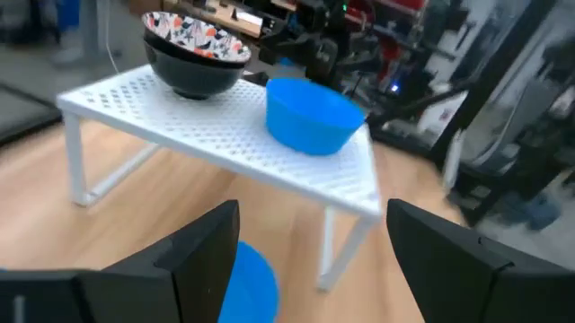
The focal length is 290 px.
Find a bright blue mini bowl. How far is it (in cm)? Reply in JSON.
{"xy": [312, 107], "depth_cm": 38.4}
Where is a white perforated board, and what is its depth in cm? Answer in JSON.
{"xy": [212, 129], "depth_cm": 29.7}
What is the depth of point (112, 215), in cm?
33.3
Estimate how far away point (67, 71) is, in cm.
209.0
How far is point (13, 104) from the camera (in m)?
1.61
